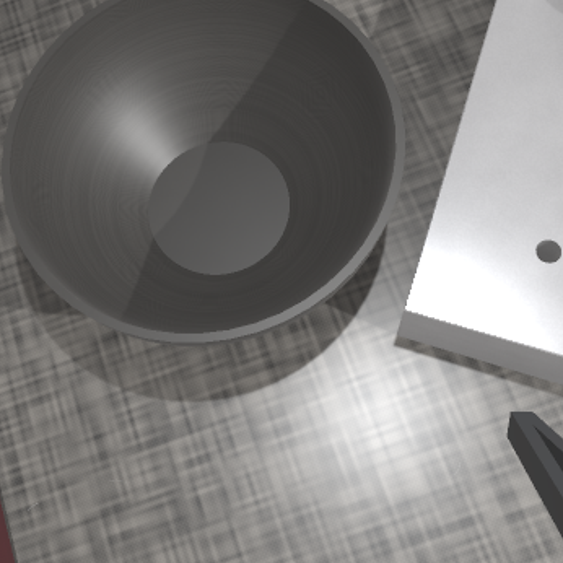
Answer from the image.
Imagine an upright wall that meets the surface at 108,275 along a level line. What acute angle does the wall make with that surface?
39 degrees
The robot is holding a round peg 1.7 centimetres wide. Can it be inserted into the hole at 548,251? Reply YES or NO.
NO
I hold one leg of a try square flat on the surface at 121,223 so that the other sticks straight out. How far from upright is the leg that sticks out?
41 degrees
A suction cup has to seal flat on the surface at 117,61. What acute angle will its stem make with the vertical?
63 degrees
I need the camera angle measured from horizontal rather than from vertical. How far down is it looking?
73 degrees
